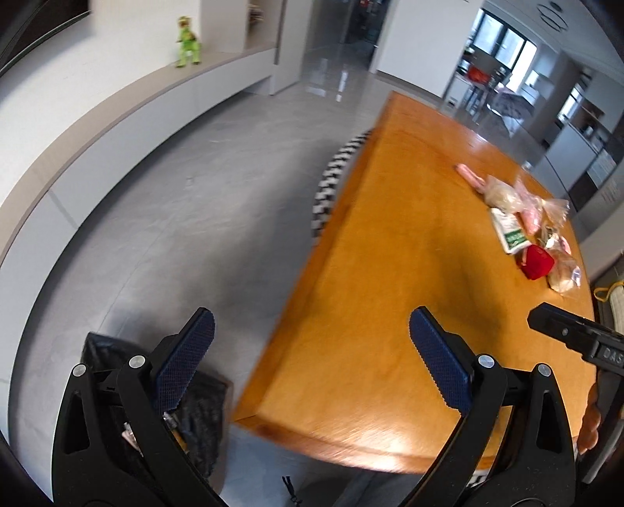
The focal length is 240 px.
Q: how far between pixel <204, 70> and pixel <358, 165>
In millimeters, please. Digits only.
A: 827
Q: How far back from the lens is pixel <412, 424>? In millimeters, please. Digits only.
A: 157
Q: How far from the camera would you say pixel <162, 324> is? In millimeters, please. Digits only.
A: 548
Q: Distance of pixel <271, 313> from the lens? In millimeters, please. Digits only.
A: 626
